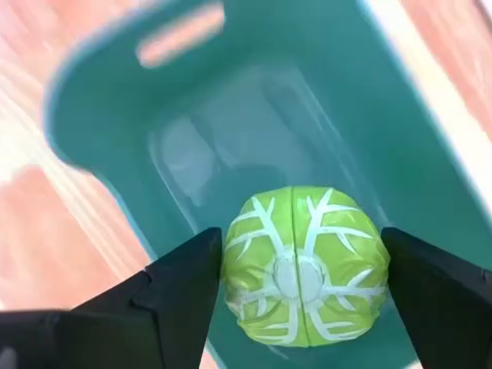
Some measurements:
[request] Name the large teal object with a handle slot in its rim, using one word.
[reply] bin
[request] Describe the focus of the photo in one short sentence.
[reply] The area near the gripper is fairly sharp, while the background is blurry.
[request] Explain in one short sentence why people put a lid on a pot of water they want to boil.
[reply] A lid traps heat and steam, so the water boils sooner.
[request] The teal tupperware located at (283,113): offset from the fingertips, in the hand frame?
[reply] 0.7 centimetres left, 3.6 centimetres up, 5.7 centimetres forward
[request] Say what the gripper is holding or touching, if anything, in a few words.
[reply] a round lime-green object with white markings
